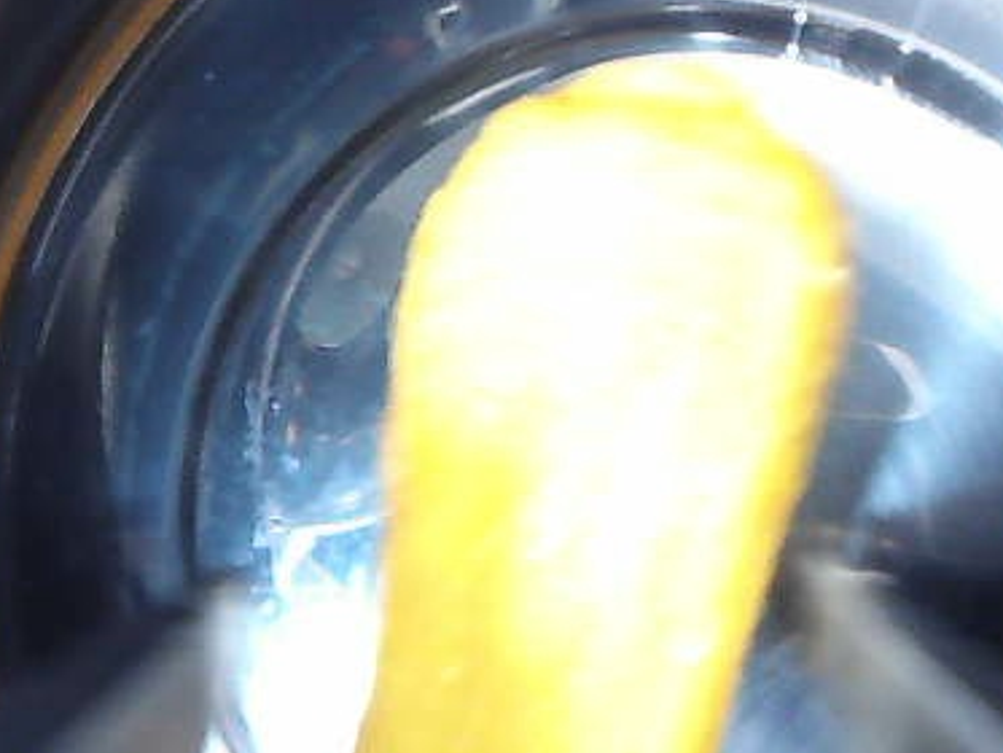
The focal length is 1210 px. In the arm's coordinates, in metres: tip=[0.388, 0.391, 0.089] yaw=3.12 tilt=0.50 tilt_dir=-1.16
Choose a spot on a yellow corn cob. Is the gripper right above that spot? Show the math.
Yellow corn cob: at (625, 291)
Where the gripper would land: (547, 596)
Gap right in the image ≈ 0.013 m
Gap up in the image ≈ 0.030 m
Image right, in the arm's axes = (cos(yaw), sin(yaw)) = (cos(3.12), sin(3.12)) = (-1.000, 0.022)
Image up, in the arm's axes = (-sin(yaw), cos(yaw)) = (-0.022, -1.000)
Move = gap right * image right + gap up * image up = 0.013 * (-1.000, 0.022) + 0.030 * (-0.022, -1.000) = (-0.014, -0.030) m
Target = tip + move = (0.388, 0.391) + (-0.014, -0.030) = (0.374, 0.361) m
Length of the move = sqrt((-0.014)^2 + (-0.030)^2) = 0.033 m
Lined up (within 0.02 m)? 0.033 >= 0.02, so no
